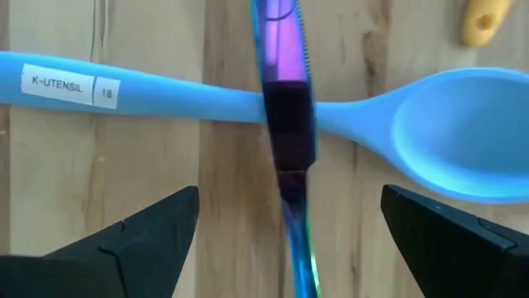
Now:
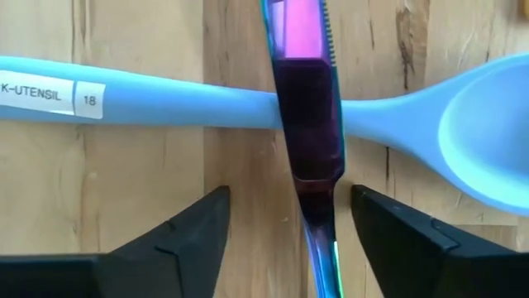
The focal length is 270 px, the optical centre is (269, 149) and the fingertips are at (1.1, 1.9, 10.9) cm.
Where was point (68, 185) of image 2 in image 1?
[79, 168]
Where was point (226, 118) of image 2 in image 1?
[219, 113]
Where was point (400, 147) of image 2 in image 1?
[364, 143]
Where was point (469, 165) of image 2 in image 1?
[418, 158]
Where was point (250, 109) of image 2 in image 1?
[240, 106]
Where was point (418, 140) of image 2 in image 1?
[378, 137]
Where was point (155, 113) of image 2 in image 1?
[161, 106]
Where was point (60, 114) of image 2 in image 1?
[80, 104]
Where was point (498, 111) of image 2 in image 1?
[439, 113]
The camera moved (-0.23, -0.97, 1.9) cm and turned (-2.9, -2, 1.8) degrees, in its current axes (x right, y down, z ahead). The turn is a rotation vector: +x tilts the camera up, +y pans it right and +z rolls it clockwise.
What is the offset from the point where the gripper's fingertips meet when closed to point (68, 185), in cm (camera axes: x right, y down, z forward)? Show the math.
Same point in image 1: (79, 168)
Lens distortion: small
Without the rotation = (79, 168) rotated by (2.9, 2, -1.8) degrees = (94, 160)
Shift in x = 94 - 68 = 26 px
Pixels from centre = 94 - 269 = -175 px
Depth = (focal length * move right - pixels from centre * move ahead) / shift = (270 * (-0.23) - (-175) * 1.9) / 26 = (-62.1 - (-332.5)) / 26 = 270.4 / 26 = 10.4 cm
Right of the camera ≈ -7.9 cm
Down from the camera ≈ 1.4 cm
Offset = (right, down, depth) - fingertips = (-7.9, 1.4, 10.4) - (1.1, 1.9, 10.9) = (-9.0, -0.5, -0.5) cm
Between the fingers? no
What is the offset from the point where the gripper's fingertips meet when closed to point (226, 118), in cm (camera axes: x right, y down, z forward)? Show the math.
Same point in image 1: (219, 113)
Lens distortion: small
Without the rotation = (219, 113) rotated by (2.9, 2, -1.8) degrees = (227, 101)
Shift in y = 101 - 118 = -17 px
Pixels from centre = 101 - 149 = -48 px
Depth = (focal length * move down - pixels from centre * move ahead) / shift = (270 * (-0.97) - (-48) * 1.9) / (-17) = (-261.9 - (-91.2)) / (-17) = -170.7 / (-17) = 10.0 cm
Right of the camera = (x - centre x) * depth / focal length = (226 - 269) * 10.0 / 270 = -1.6 cm
Down from the camera = (y - centre y) * depth / focal length = (118 - 149) * 10.0 / 270 = -1.1 cm
Offset = (right, down, depth) - fingertips = (-1.6, -1.1, 10.0) - (1.1, 1.9, 10.9) = (-2.7, -3.0, -0.9) cm
Between the fingers? no
